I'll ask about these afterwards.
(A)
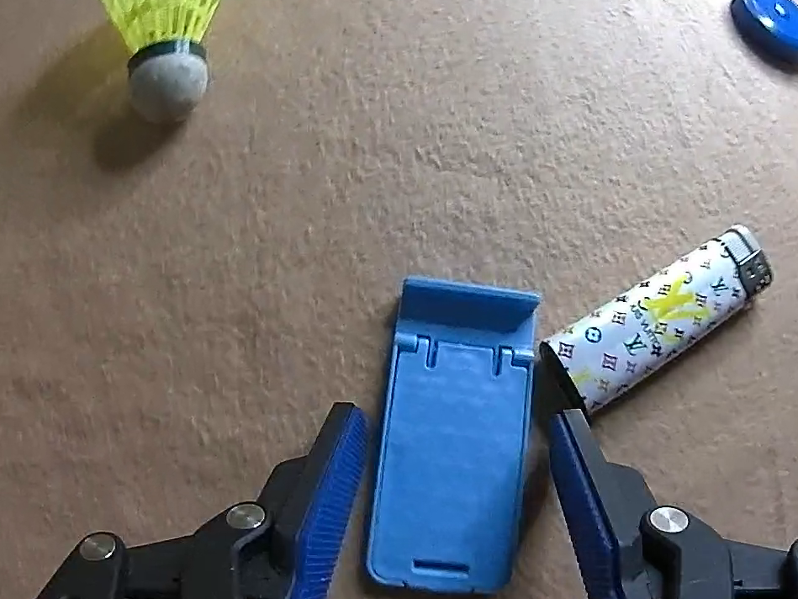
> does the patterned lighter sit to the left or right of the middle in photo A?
right
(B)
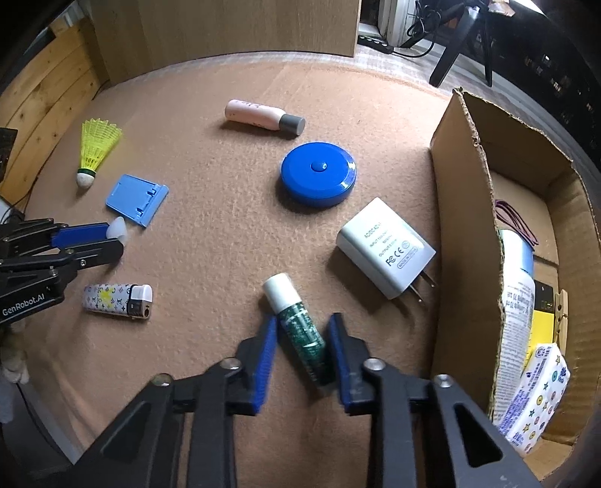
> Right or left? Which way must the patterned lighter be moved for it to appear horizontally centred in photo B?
right
